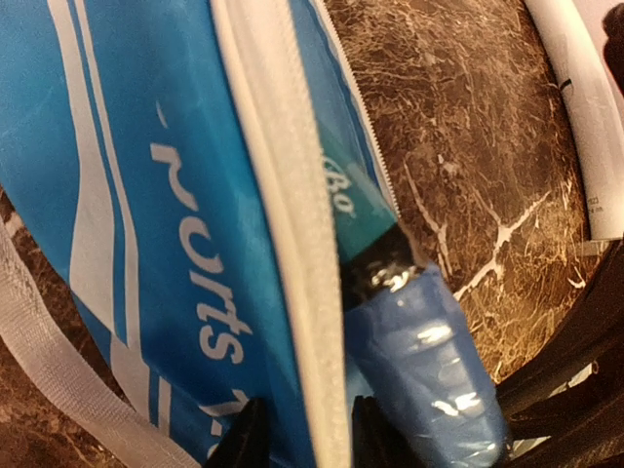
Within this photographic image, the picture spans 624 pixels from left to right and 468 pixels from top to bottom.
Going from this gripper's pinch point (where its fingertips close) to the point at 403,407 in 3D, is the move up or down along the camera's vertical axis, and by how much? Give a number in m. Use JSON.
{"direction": "up", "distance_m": 0.018}

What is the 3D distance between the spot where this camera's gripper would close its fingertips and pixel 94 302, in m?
0.085

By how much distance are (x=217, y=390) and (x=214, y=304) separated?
3.4 cm

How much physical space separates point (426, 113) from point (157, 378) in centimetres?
19.8

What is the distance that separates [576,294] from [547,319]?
3.04 inches

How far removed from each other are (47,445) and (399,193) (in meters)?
0.208

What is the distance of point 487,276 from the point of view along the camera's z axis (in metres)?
0.195

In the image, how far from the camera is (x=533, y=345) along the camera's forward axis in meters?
0.216

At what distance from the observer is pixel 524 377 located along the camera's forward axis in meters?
0.077

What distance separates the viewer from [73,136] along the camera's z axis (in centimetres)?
9.5

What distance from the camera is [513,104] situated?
0.780ft

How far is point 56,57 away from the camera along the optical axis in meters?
0.090

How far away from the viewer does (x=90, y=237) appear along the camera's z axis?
10.0 centimetres

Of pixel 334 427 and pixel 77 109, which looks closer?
pixel 334 427

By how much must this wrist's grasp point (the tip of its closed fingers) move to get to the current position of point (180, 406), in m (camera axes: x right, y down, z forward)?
(-0.047, 0.008, 0.013)

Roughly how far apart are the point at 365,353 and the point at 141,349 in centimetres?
8.2

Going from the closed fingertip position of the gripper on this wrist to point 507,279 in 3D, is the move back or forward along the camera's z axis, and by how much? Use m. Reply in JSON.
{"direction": "forward", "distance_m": 0.112}

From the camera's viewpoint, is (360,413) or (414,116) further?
(414,116)

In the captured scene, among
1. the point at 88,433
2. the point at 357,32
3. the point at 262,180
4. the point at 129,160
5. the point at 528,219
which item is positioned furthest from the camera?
the point at 528,219

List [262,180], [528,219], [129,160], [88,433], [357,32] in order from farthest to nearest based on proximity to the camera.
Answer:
[528,219], [357,32], [88,433], [129,160], [262,180]

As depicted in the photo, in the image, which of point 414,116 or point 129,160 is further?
point 414,116

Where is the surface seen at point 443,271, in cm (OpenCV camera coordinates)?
(7.9, 2.1, 17.8)

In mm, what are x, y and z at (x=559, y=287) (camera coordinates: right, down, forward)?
(232, 47, 240)

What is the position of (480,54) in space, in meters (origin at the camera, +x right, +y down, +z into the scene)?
(0.149, -0.153, 0.228)

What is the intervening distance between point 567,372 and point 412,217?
115mm

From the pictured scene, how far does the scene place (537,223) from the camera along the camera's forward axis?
23.1cm

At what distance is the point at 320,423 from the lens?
0.062 metres
